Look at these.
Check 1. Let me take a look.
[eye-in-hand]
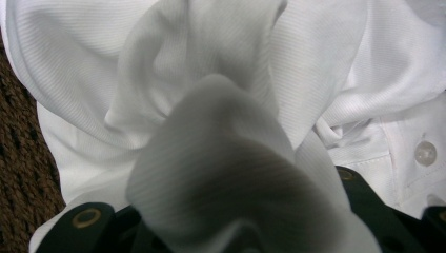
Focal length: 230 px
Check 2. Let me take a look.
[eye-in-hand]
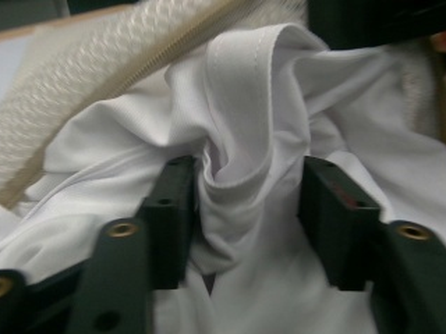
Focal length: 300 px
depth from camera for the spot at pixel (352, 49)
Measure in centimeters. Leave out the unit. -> 9.2
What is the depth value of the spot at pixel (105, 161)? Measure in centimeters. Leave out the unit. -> 9.5
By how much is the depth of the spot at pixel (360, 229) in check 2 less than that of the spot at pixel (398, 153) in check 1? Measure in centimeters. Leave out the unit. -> 5.1
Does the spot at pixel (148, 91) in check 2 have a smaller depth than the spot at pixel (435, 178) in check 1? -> Yes.
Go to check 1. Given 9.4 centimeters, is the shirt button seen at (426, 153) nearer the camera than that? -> No.
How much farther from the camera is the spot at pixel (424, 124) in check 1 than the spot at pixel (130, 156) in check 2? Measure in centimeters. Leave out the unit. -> 2.6
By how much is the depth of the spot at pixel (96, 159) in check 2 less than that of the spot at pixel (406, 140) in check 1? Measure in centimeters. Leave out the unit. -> 2.5
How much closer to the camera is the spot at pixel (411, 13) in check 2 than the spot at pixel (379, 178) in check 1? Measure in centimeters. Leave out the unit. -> 2.9
